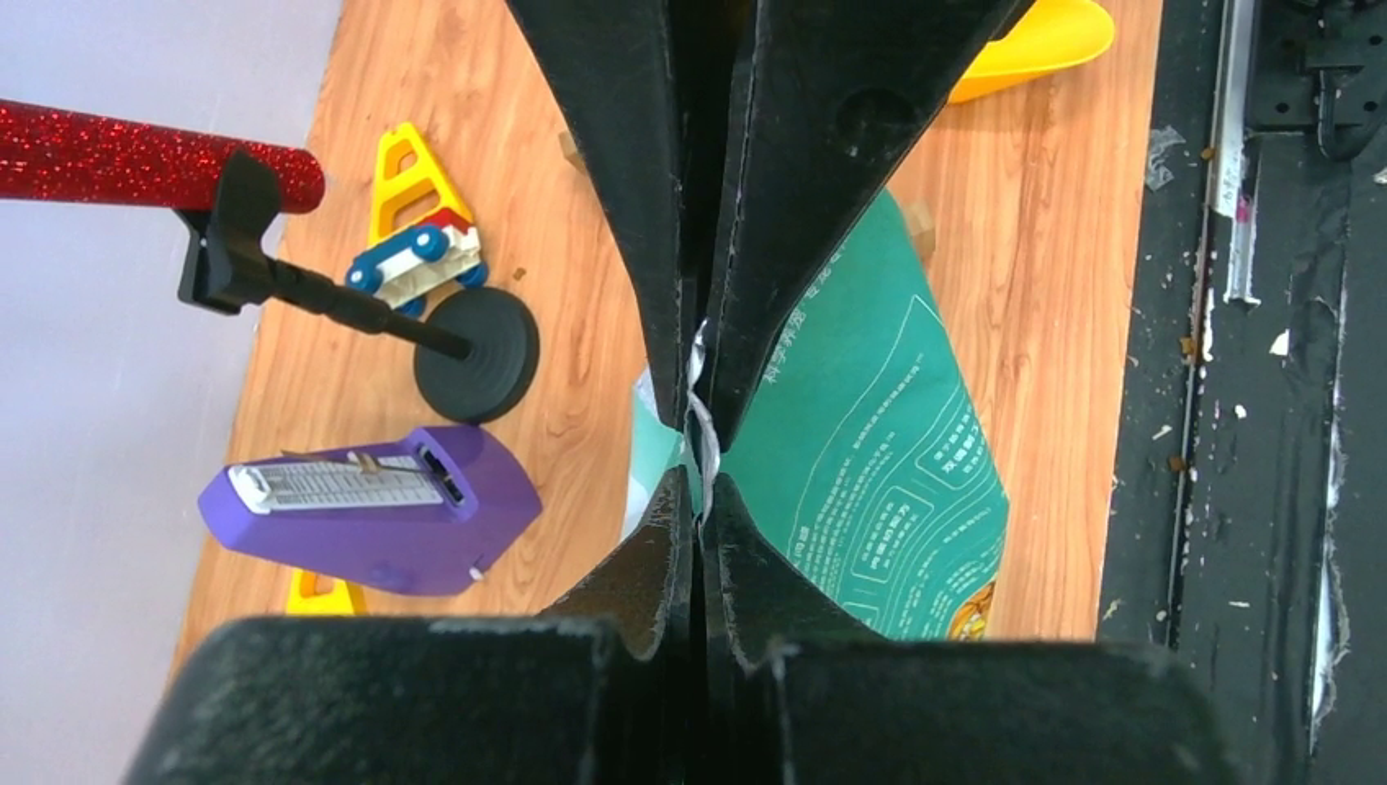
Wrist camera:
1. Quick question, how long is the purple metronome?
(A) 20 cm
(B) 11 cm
(A) 20 cm
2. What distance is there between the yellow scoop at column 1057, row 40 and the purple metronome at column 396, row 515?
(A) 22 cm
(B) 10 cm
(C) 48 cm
(C) 48 cm
